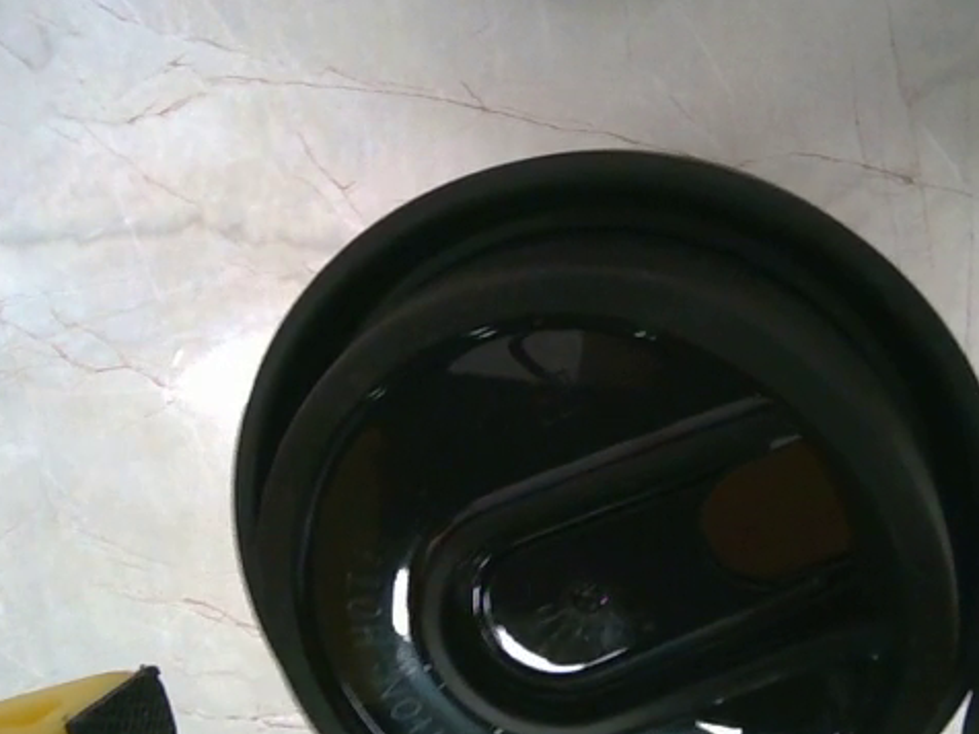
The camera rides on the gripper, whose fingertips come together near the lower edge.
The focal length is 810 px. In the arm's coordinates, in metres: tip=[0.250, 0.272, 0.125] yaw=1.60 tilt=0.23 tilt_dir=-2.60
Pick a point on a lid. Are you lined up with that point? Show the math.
Lid: pixel (615, 529)
Where the gripper would land: (566, 710)
Error right in the picture ≈ 0.006 m
Error up in the picture ≈ 0.025 m
Picture right, in the arm's axes = (cos(yaw), sin(yaw)) = (cos(1.60), sin(1.60)) = (-0.029, 1.000)
Picture up, in the arm's axes = (-sin(yaw), cos(yaw)) = (-1.000, -0.029)
Move = error right × picture right + error up × picture up = 0.006 × (-0.029, 1.000) + 0.025 × (-1.000, -0.029) = (-0.025, 0.005) m
Target = tip + move = (0.250, 0.272) + (-0.025, 0.005) = (0.225, 0.277) m
Distance to move = √((-0.025)² + 0.005²) = 0.025 m
Lined up (within 0.02 m)? 0.025 ≥ 0.02, so no
